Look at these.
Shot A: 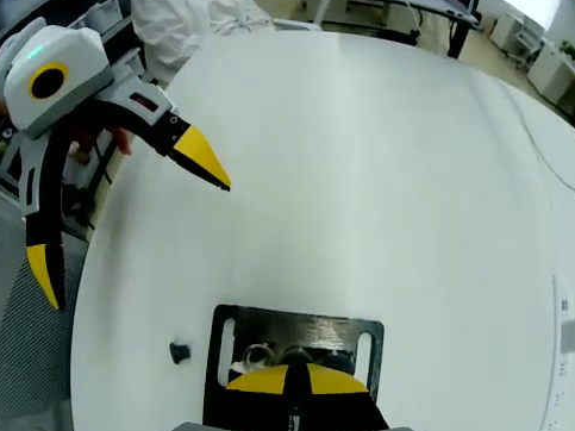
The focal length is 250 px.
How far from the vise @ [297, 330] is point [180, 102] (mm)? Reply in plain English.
Estimated: 337 mm.
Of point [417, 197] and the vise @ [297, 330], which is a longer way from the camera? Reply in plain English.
point [417, 197]
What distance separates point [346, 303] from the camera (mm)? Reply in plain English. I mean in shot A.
Depth: 187 mm.
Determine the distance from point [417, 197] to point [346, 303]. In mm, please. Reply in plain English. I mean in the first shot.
~128 mm
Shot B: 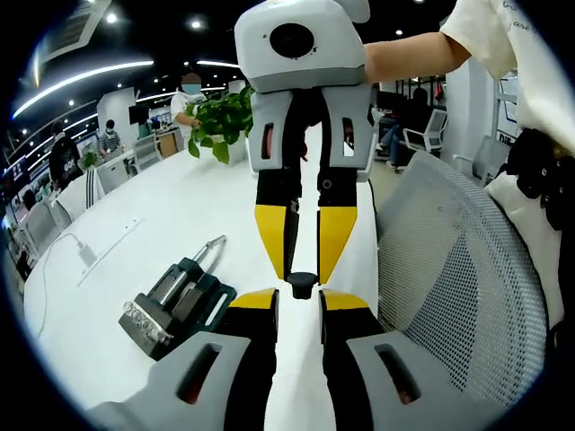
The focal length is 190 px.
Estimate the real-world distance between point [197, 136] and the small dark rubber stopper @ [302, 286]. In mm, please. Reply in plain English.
Somewhere around 697 mm.
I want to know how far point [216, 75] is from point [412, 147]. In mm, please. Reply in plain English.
Roughly 5421 mm in a straight line.
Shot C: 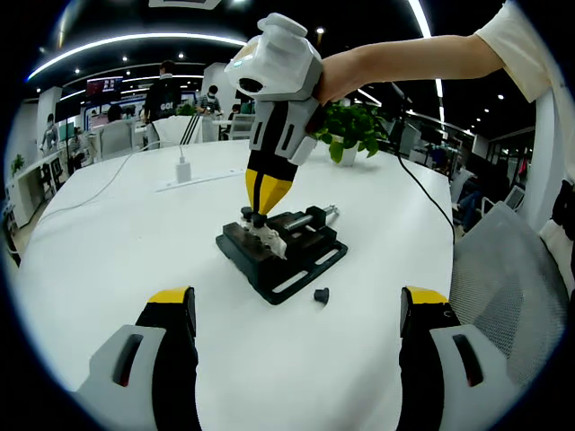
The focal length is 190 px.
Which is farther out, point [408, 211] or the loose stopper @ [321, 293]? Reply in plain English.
Point [408, 211] is the farther one.
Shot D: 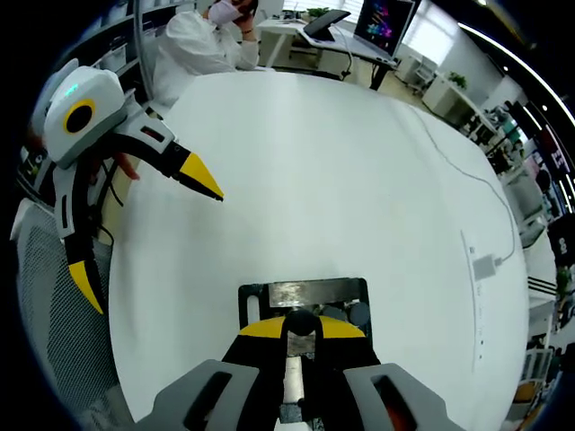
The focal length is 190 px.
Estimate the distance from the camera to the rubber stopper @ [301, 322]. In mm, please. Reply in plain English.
About 112 mm.
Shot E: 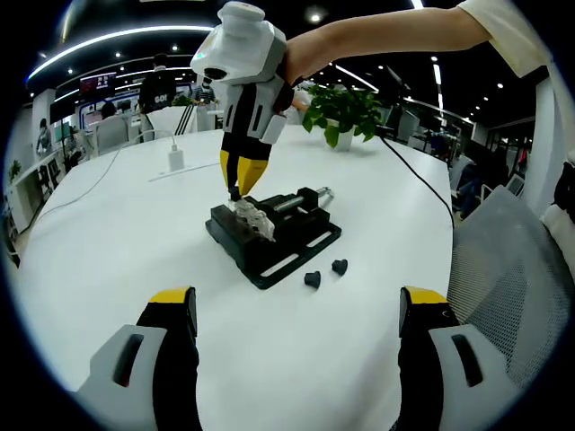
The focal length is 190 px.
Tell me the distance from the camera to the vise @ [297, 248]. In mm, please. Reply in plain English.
About 228 mm.
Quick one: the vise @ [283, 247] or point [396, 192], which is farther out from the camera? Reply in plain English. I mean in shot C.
Looks like point [396, 192].
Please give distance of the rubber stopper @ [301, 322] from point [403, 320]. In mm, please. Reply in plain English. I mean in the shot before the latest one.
~161 mm
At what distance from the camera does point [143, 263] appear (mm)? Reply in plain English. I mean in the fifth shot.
It's 169 mm away.
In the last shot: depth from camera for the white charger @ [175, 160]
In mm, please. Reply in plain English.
393 mm or so.
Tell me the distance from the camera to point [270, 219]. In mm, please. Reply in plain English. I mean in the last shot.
211 mm from the camera.
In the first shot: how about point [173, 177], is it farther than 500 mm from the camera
No.
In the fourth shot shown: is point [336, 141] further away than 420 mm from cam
No.
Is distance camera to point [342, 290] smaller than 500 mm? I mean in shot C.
Yes.
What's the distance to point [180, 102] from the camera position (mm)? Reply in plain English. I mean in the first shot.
It's about 318 mm away.
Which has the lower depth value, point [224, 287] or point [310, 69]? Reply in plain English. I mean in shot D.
Point [224, 287] is in front.
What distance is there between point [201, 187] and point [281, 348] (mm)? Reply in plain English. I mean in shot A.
Just about 175 mm.
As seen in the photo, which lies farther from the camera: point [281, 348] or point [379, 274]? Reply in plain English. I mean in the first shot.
The more distant is point [379, 274].
